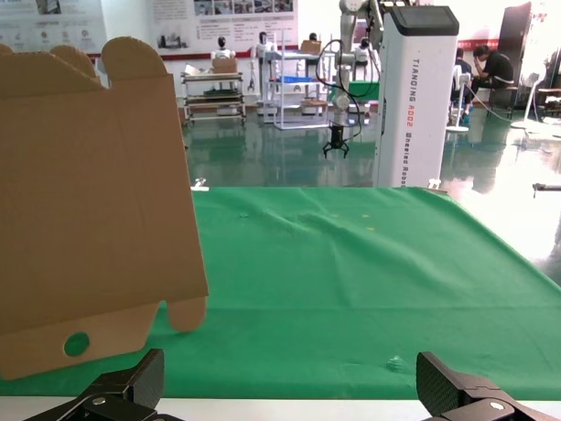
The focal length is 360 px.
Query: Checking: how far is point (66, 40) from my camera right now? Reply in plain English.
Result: The camera is 4.53 metres from point (66, 40).
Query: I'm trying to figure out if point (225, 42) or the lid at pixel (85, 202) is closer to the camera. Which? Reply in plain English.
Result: The lid at pixel (85, 202) is the nearer one.
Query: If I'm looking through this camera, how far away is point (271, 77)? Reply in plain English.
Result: About 4.29 metres.
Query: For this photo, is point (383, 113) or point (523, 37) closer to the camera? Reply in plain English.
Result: Pretty sure it's point (383, 113).
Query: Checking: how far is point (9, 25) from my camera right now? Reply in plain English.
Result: About 4.43 metres from the camera.
